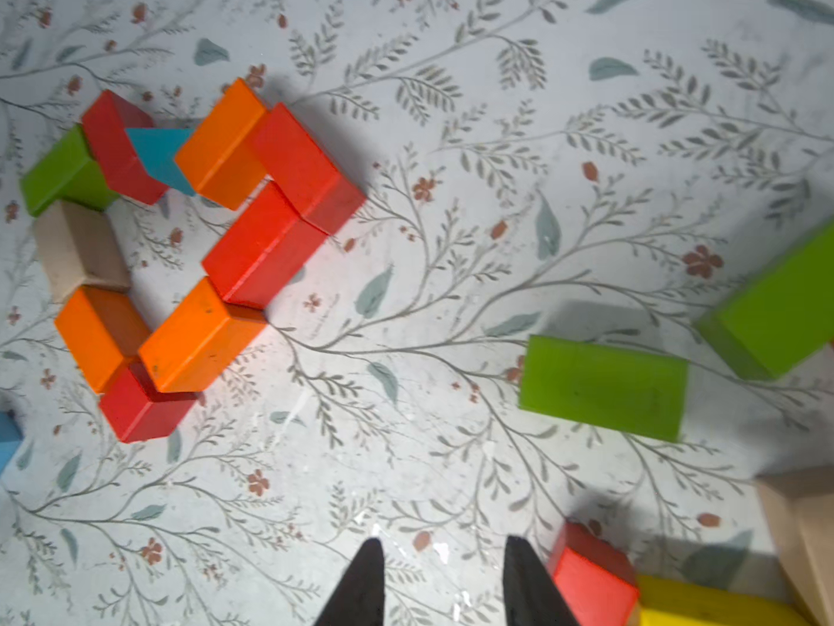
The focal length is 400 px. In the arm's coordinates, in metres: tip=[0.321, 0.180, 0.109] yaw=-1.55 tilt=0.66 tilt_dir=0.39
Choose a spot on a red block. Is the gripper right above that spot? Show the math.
Red block: at (593, 586)
Where the gripper would land: (506, 481)
Error right in the picture ≈ 0.036 m
Error up in the picture ≈ -0.030 m
Picture right, in the arm's axes = (cos(yaw), sin(yaw)) = (cos(-1.55), sin(-1.55)) = (0.021, -1.000)
Picture up, in the arm's axes = (-sin(yaw), cos(yaw)) = (1.000, 0.021)
Move = error right · picture right + error up · picture up = 0.036 · (0.021, -1.000) + (-0.030) · (1.000, 0.021) = (-0.029, -0.037) m
Target = tip + move = (0.321, 0.180) + (-0.029, -0.037) = (0.292, 0.143) m
Distance to move = √((-0.029)² + (-0.037)²) = 0.047 m
Lined up (within 0.02 m)? 0.047 ≥ 0.02, so no
